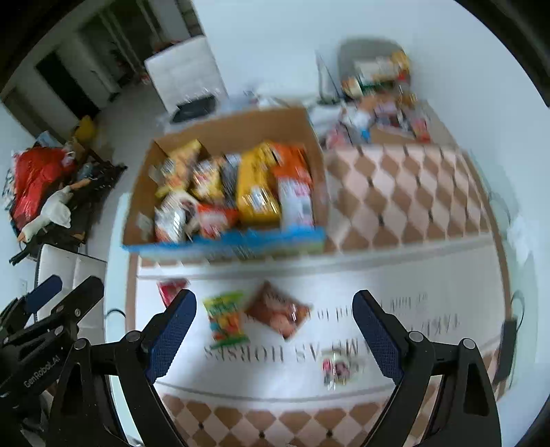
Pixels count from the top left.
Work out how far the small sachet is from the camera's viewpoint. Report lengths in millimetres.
About 281 millimeters.
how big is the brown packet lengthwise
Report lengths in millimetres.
About 90 millimeters.
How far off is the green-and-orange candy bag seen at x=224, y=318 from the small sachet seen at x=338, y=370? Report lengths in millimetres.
About 205 millimeters.
